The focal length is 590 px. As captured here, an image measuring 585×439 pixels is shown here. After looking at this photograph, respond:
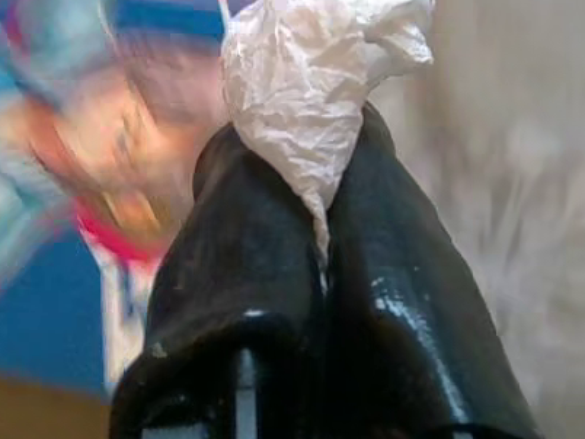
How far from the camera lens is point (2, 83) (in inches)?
4.89

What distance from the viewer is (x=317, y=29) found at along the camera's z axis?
0.073 metres

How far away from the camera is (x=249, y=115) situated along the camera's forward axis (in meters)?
0.070

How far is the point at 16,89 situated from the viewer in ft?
0.405

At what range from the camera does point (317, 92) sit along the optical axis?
0.067 m

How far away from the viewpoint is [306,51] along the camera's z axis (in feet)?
0.233

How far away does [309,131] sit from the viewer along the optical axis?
6.7cm

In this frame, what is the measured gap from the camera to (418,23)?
0.086 metres

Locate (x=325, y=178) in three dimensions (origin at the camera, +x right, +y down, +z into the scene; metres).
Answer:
(0.004, -0.005, 0.068)

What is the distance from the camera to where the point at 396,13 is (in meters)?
0.081

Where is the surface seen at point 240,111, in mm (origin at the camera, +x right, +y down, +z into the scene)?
(-7, -14, 72)

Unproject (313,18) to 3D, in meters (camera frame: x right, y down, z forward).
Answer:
(0.003, -0.027, 0.076)
